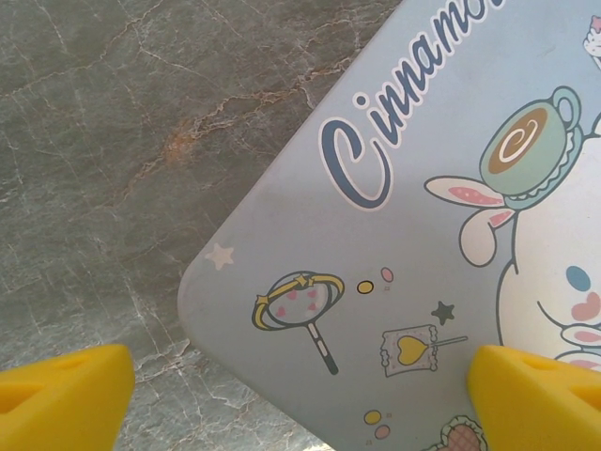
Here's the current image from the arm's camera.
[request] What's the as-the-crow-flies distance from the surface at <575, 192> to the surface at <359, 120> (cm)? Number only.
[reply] 6
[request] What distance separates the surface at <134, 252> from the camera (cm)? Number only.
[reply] 15
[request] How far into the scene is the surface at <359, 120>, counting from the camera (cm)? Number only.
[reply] 9
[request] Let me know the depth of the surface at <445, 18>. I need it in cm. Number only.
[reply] 10
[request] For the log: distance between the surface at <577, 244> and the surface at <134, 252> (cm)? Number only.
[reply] 15
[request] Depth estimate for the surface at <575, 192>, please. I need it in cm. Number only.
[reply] 10
